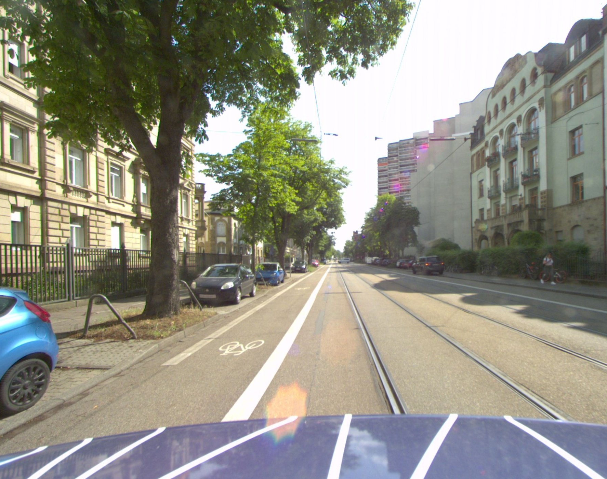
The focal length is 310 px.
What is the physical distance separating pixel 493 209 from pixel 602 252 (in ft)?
46.6

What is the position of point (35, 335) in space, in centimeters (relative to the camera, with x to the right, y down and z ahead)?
(-316, 118, 421)

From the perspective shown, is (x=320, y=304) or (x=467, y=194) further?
(x=467, y=194)

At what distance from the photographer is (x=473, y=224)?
3706 cm

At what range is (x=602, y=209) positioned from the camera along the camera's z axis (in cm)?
1793

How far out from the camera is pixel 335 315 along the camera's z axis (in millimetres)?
8910

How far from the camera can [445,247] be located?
114 ft

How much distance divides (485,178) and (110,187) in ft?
117

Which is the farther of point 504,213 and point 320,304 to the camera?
point 504,213

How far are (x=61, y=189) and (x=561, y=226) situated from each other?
107ft

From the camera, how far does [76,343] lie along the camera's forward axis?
6.56 metres

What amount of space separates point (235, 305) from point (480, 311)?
26.9 ft

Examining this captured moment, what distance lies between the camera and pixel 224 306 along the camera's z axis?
1186 cm

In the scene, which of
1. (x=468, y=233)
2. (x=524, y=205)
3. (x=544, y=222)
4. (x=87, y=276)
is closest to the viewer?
(x=87, y=276)

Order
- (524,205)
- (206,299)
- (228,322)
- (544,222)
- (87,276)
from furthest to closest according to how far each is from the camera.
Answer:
(524,205)
(544,222)
(87,276)
(206,299)
(228,322)

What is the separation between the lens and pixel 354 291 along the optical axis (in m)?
15.1

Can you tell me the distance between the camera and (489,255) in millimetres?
21494

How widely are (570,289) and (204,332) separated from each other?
15.1 m

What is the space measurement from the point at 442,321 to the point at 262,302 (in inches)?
311

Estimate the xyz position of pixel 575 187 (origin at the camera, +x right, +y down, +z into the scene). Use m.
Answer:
(20.28, -3.94, 20.64)

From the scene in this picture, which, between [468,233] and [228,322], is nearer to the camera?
[228,322]

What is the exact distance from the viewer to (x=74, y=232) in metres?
19.6

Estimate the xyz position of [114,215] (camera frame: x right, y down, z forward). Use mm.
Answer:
(-11934, -1472, 22454)
